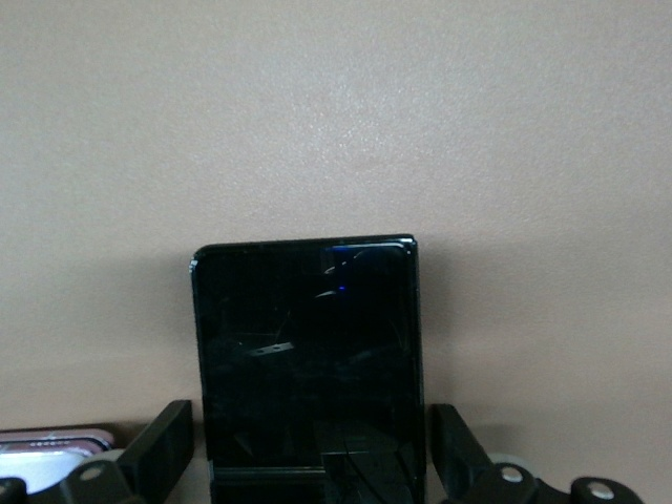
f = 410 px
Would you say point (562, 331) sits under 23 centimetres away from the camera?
yes

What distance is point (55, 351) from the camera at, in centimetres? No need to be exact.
roughly 14 centimetres

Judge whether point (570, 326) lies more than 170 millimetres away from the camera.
no

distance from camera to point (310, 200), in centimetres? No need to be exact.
roughly 13 centimetres

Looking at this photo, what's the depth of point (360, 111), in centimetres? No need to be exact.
roughly 13 centimetres

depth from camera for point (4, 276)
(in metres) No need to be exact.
roughly 0.14 metres

